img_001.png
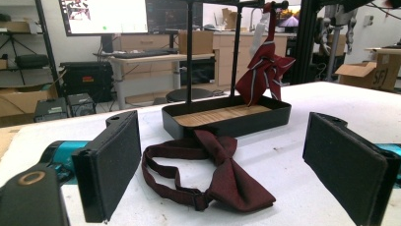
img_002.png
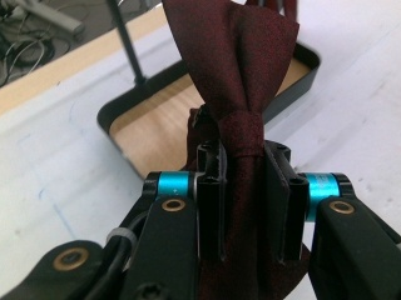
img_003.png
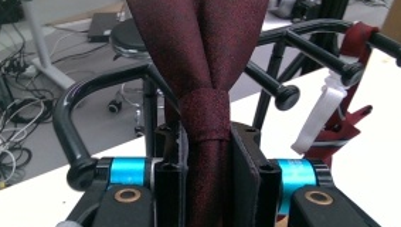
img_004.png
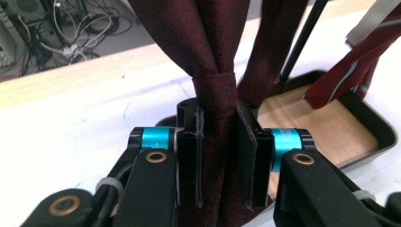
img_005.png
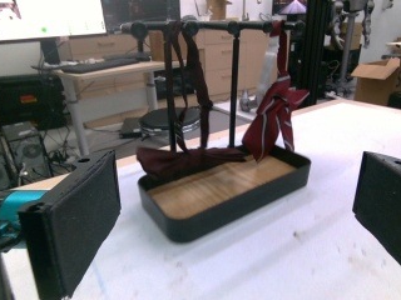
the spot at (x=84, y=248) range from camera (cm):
7.3
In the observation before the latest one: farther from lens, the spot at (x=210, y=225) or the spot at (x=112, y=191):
spot at (x=210, y=225)
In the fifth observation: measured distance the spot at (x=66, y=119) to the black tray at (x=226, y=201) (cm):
270.1
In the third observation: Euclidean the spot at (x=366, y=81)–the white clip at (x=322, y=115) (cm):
37.0
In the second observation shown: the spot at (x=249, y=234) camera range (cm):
8.6
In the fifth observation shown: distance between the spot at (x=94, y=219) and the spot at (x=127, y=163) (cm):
39.3
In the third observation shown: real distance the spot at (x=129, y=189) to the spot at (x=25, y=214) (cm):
30.4
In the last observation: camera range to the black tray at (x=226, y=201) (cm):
26.5
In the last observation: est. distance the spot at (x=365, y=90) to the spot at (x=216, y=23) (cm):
227.3
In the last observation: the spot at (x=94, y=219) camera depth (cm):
7.9
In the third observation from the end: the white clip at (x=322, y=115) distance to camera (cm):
21.2
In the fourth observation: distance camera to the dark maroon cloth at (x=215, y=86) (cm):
7.9
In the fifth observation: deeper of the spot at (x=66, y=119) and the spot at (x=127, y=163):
spot at (x=66, y=119)
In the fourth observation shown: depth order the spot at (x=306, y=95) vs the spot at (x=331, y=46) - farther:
spot at (x=331, y=46)
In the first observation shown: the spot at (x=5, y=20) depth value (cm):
221.4
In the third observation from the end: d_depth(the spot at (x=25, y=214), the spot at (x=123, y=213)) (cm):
24.5
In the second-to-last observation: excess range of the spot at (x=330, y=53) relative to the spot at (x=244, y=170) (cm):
24.9
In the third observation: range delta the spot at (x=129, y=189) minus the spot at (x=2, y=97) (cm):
-131.6
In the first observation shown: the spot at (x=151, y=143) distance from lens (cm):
28.8
